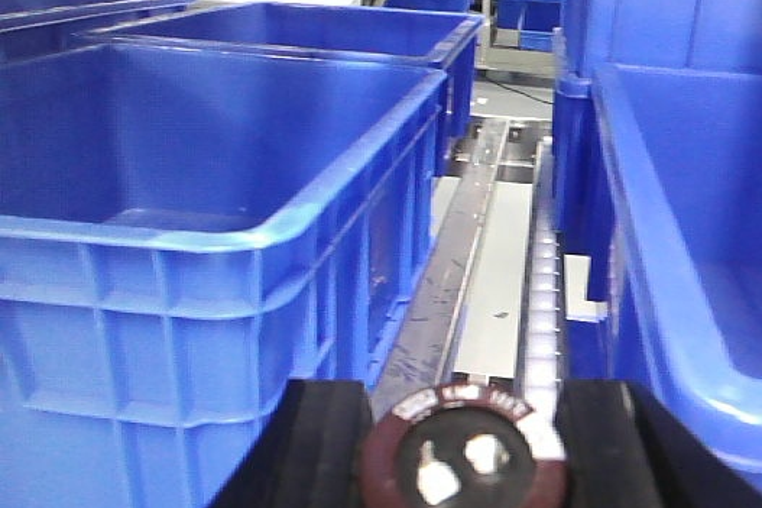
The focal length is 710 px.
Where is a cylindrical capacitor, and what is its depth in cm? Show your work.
Location: (460, 466)
Edge pixels: (363, 495), (564, 495)
Apparent size = 564 − 363 = 201 px
Actual size ≈ 2.5 cm
Depth = focal length × actual size ÷ apparent size = 710 × 2.5 ÷ 201 = 8.8 cm
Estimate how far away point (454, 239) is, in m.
0.616
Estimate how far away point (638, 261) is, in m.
0.240
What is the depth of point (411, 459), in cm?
9.1
